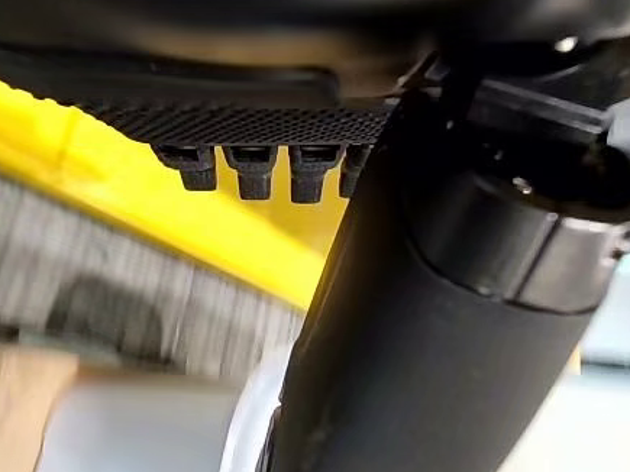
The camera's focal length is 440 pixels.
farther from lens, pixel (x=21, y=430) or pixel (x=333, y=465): pixel (x=21, y=430)
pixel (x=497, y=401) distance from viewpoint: 7.1 centimetres
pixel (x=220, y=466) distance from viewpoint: 30.3 centimetres
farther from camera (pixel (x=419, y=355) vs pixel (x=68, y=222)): pixel (x=68, y=222)
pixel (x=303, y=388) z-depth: 8.1 centimetres
